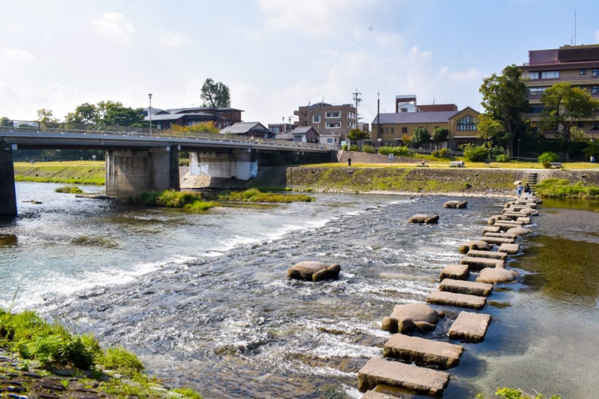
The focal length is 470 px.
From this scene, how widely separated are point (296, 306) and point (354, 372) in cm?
376

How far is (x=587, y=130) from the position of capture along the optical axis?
63.2 m

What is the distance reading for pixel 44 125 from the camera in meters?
34.8

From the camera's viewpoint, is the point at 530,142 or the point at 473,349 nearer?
the point at 473,349

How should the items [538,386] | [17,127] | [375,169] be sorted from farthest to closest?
1. [375,169]
2. [17,127]
3. [538,386]

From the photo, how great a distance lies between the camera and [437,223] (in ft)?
87.9

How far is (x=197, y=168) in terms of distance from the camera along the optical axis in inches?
2430

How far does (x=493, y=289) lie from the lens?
13539mm

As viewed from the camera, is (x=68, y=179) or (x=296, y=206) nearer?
(x=296, y=206)

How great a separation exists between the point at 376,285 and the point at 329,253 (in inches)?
193

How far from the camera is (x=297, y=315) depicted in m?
11.5

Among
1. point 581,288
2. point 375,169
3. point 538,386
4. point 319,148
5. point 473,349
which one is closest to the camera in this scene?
point 538,386

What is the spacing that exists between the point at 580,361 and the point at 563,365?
1.42ft

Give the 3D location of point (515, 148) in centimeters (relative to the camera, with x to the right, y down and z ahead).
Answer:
(2893, -679, 6247)

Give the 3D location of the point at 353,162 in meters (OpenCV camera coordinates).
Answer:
(7.46, -5.18, 64.88)

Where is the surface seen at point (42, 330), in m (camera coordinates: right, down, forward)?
(-4.84, 2.48, 8.79)

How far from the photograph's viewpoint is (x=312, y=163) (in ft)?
215

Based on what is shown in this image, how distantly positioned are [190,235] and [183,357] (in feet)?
49.0

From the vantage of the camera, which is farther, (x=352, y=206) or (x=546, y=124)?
(x=546, y=124)

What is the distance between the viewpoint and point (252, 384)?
8156 mm

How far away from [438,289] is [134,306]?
8283 millimetres

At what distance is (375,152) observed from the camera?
66750mm

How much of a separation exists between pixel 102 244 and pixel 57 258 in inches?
122
